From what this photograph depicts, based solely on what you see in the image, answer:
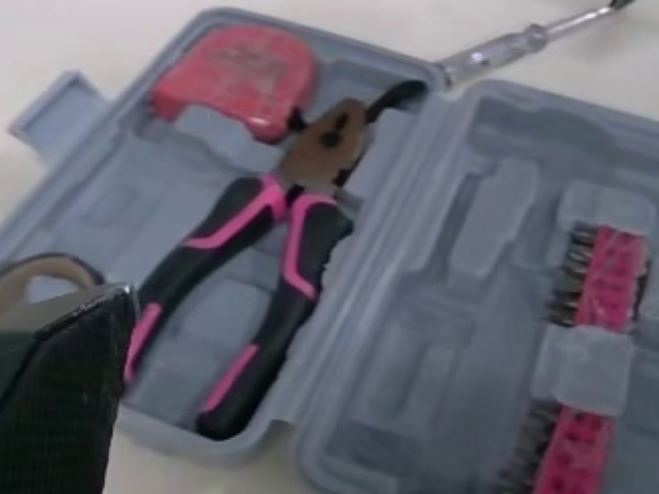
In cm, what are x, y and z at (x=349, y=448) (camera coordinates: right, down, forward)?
(0.6, 6.0, 23.7)

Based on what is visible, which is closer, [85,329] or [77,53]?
[85,329]

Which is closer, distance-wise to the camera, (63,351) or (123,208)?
(63,351)

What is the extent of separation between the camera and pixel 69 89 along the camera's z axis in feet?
1.02

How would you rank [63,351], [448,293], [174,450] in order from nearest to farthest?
[63,351]
[174,450]
[448,293]

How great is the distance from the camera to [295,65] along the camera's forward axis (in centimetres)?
33.4

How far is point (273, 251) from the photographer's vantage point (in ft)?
0.93

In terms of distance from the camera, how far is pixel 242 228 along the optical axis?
0.28 metres

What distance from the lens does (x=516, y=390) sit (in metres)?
0.25

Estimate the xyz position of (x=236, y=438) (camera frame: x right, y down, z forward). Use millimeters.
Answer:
(-27, 56, 233)

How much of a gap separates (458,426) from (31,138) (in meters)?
0.19

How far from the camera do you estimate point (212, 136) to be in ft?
1.03

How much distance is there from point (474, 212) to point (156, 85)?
0.463ft

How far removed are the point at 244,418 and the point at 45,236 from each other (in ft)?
0.34

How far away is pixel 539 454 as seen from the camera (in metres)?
0.24

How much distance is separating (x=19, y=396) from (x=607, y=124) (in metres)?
0.30

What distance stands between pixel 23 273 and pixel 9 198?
0.158 ft

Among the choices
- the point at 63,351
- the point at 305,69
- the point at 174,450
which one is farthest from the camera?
the point at 305,69

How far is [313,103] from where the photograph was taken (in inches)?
13.20

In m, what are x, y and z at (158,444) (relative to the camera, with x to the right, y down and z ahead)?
(-0.051, 0.059, 0.239)

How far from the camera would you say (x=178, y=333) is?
0.26 meters

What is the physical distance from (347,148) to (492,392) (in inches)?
4.43

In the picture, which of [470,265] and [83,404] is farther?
[470,265]
